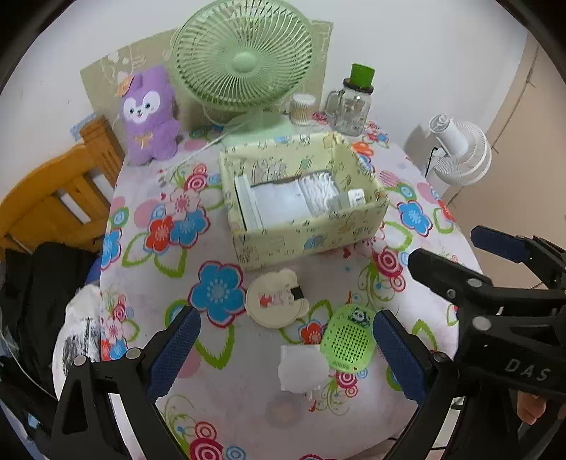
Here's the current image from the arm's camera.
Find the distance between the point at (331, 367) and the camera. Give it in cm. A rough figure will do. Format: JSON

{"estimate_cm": 24}

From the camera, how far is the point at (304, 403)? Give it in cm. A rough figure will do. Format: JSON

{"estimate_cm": 22}

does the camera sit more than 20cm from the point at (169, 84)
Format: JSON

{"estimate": true}

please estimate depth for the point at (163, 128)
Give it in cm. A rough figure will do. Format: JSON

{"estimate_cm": 35}

